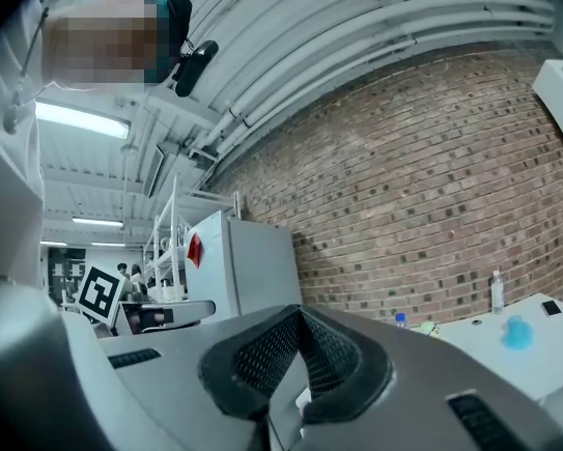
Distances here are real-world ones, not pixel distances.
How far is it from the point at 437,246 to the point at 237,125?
1794mm

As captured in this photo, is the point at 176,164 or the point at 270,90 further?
the point at 176,164

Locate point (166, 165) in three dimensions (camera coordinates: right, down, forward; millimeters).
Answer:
(-1495, -772, 1742)

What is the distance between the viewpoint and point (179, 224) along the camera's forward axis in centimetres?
111.7

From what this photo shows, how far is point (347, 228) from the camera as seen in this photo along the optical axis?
35.36 inches

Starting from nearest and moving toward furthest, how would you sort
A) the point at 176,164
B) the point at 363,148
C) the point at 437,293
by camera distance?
the point at 437,293, the point at 363,148, the point at 176,164

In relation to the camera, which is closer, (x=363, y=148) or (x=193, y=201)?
(x=363, y=148)

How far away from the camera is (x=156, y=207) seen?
255.2cm

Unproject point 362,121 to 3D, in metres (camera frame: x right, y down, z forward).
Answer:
(0.534, -0.715, 0.870)

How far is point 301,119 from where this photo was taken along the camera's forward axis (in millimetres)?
1211

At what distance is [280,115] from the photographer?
1.331m

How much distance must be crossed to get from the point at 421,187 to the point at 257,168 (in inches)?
53.28

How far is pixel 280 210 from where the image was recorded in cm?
125.8

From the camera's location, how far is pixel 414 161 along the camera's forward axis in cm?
66.4

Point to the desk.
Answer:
[546, 363]

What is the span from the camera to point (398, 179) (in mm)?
722

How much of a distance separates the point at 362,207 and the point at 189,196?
1.285 m

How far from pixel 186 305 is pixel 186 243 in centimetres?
89.6
